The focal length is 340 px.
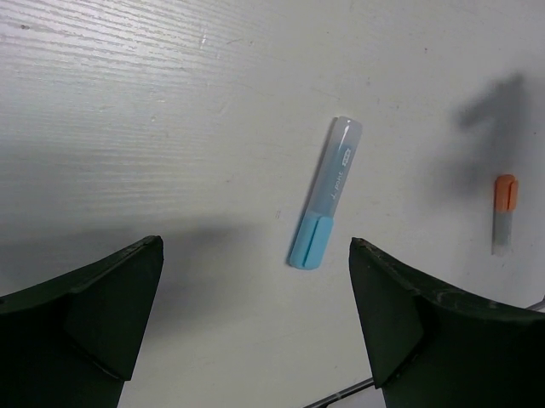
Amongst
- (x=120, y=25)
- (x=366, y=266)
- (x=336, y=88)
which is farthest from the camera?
(x=336, y=88)

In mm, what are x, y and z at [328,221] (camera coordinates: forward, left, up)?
(248, -46, -11)

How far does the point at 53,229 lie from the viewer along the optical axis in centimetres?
17.0

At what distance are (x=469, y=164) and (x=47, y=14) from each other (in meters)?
0.386

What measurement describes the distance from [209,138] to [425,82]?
20.3cm

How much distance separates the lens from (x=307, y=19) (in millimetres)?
211

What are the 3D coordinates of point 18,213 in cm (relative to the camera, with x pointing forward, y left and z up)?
(16.0, 12.0, -0.3)

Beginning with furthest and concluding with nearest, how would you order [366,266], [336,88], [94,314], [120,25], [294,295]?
1. [294,295]
2. [336,88]
3. [120,25]
4. [366,266]
5. [94,314]

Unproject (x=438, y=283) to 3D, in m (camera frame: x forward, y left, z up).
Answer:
(0.092, -0.048, -0.021)

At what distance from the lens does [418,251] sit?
0.354 meters

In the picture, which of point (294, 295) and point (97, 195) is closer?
point (97, 195)

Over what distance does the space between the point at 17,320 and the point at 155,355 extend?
17.7cm

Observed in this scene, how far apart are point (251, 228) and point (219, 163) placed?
0.053m

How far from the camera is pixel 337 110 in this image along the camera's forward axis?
0.245 metres

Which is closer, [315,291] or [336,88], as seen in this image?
[336,88]

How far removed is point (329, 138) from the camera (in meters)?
0.248

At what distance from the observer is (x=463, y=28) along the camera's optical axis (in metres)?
0.293

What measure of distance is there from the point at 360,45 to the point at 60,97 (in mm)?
196

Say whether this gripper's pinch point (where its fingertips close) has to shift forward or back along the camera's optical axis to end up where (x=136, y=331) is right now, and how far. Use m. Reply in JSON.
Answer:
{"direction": "back", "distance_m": 0.028}

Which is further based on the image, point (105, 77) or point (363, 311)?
point (105, 77)

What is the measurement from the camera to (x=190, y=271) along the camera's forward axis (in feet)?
0.715

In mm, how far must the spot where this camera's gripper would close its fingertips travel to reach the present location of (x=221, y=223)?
75

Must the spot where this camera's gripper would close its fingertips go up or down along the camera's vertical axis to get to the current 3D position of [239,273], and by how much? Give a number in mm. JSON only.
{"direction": "down", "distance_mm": 30}

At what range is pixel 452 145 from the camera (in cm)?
33.4

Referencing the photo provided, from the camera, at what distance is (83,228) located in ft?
0.581

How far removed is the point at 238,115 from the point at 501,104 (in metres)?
0.320

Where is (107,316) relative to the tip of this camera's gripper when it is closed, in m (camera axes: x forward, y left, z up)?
(-0.049, 0.042, -0.016)
